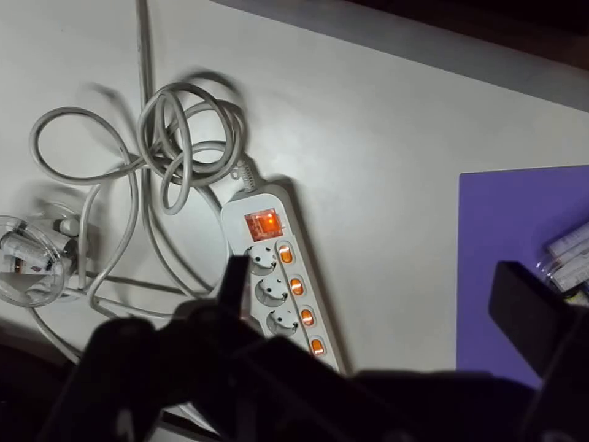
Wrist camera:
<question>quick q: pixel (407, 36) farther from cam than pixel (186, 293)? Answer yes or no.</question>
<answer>No</answer>
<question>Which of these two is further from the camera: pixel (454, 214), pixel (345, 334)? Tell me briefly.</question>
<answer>That's pixel (345, 334).</answer>
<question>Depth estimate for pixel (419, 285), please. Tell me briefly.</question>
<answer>53.0 centimetres, roughly.</answer>
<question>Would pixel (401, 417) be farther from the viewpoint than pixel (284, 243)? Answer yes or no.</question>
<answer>No</answer>
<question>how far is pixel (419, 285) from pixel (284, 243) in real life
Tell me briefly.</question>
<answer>Somewhere around 16.9 centimetres.</answer>
